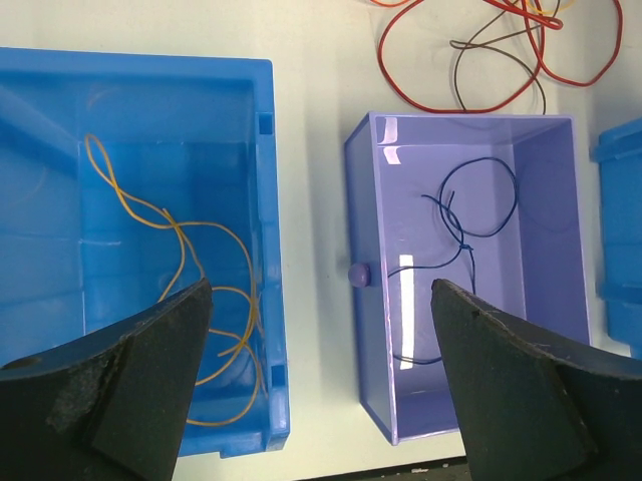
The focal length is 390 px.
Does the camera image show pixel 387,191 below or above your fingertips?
above
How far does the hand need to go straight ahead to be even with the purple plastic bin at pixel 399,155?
about 19.5 cm
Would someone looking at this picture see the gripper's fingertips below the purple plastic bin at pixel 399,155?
yes
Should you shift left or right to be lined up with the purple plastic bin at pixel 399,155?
right
